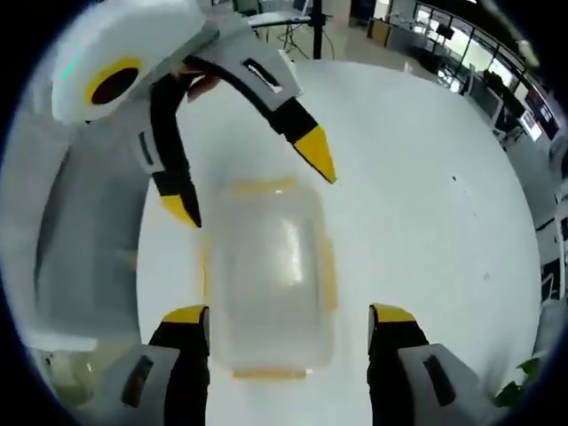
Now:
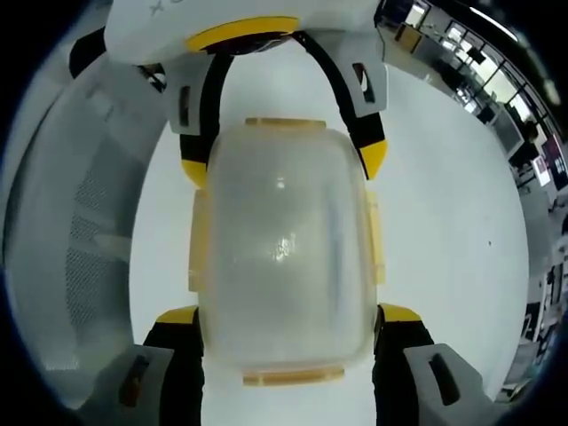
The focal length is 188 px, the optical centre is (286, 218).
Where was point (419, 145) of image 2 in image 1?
[351, 111]
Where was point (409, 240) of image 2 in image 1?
[339, 174]
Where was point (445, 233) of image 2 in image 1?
[384, 168]
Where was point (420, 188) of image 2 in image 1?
[349, 139]
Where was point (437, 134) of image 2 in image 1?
[375, 101]
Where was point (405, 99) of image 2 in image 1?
[342, 83]
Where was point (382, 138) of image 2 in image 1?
moved
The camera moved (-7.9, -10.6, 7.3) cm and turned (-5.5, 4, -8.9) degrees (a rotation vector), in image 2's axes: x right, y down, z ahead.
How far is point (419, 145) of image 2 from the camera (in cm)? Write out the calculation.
Same point in image 1: (351, 111)
Lens distortion: too large to triangulate
Estimated depth ≈ 24.3 cm
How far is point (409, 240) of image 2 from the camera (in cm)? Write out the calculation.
Same point in image 1: (339, 174)
Lens distortion: too large to triangulate
Estimated depth ≈ 19.3 cm
